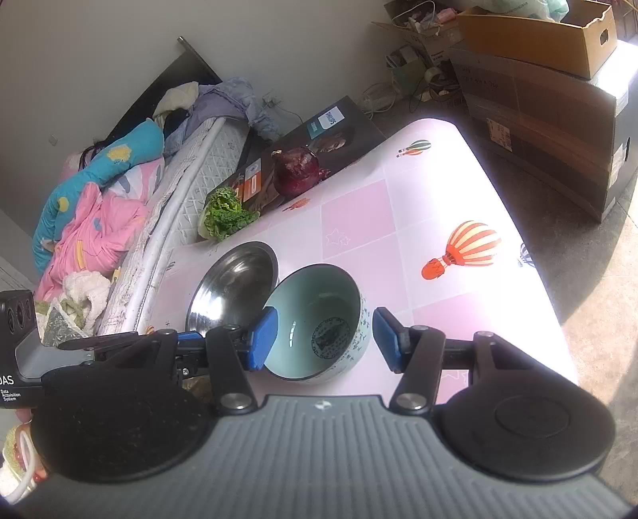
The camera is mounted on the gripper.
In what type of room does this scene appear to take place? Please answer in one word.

Bedroom

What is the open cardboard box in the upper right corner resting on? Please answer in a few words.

A larger cardboard box

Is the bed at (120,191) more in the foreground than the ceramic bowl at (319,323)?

nope

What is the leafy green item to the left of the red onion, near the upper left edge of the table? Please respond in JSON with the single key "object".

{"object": "leafy green vegetable"}

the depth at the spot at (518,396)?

5.0 centimetres

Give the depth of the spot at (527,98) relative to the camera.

56.1 centimetres

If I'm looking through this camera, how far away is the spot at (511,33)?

45.2 centimetres

